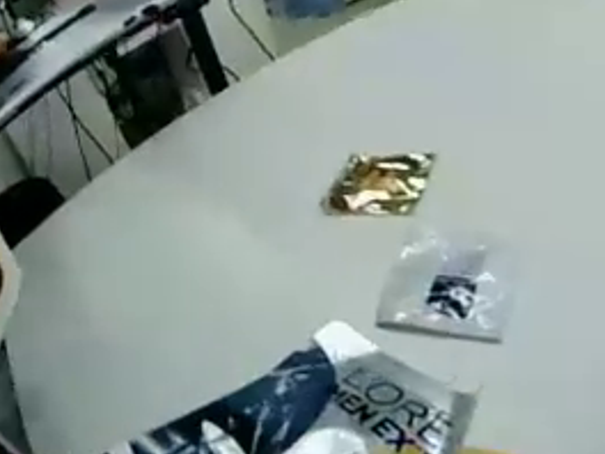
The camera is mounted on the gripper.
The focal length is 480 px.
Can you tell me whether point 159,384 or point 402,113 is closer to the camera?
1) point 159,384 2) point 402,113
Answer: 1
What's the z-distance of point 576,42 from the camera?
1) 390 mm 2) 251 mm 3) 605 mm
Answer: 1
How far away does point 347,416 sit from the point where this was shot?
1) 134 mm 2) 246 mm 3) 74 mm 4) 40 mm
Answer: 1
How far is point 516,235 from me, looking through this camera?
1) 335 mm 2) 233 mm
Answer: 2
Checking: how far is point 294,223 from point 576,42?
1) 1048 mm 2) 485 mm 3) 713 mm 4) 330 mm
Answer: 4
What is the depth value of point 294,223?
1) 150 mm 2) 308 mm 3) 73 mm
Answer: 2
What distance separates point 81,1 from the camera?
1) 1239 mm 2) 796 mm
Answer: 1
